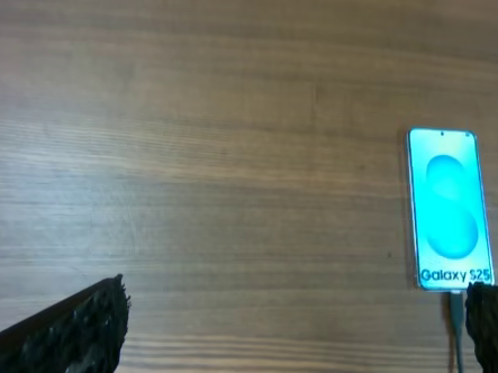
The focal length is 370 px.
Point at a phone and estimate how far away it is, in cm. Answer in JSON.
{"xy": [452, 244], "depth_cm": 32.0}
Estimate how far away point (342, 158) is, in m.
0.33
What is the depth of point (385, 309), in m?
0.30
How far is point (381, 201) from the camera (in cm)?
32.8
